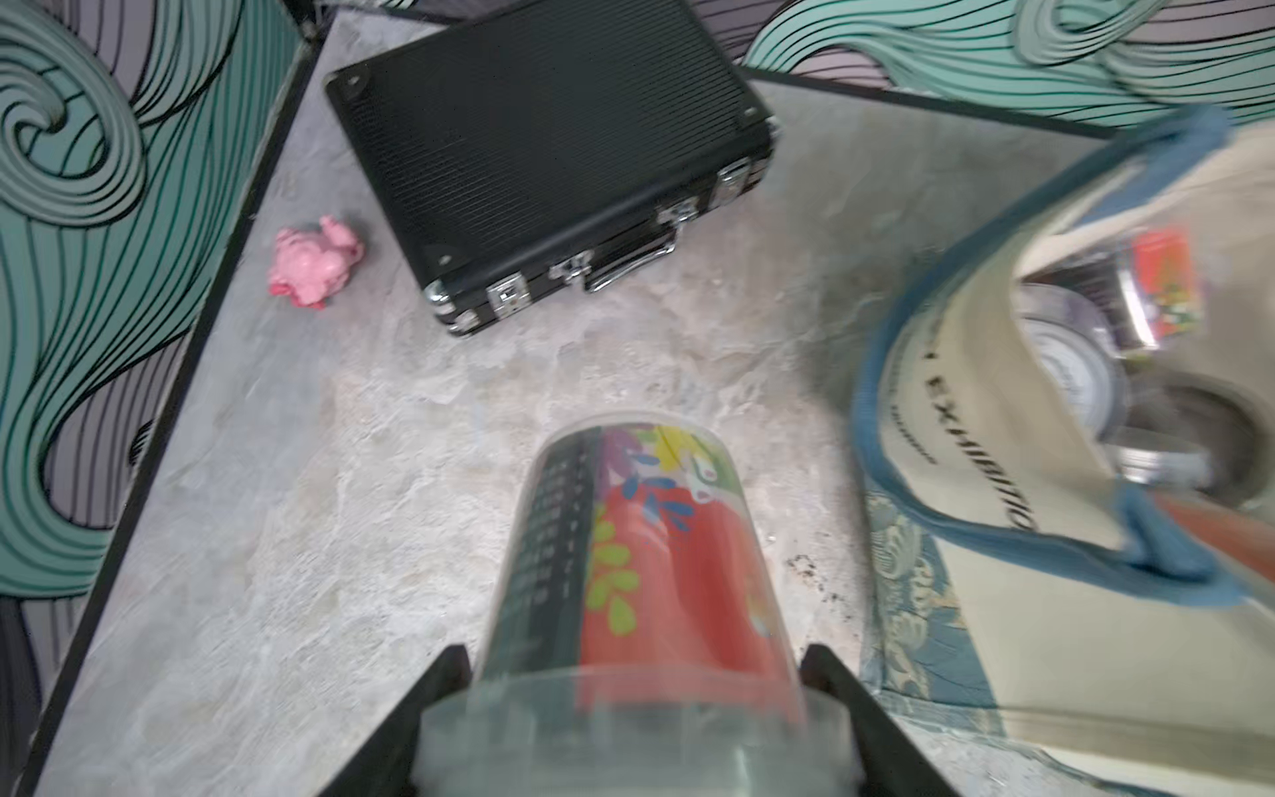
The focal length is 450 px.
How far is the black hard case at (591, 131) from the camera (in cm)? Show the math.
Actual size: about 29.1 cm
Edge pixels: (384, 211), (739, 76)
Size in the image = sqrt((739 - 384)^2 + (211 - 76)^2) = 380 px
Distance = focal length * actual size / size in the image = 450 * 29.1 / 380 = 34.5 cm
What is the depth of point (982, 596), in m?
0.24
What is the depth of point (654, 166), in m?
0.33
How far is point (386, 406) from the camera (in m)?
0.34
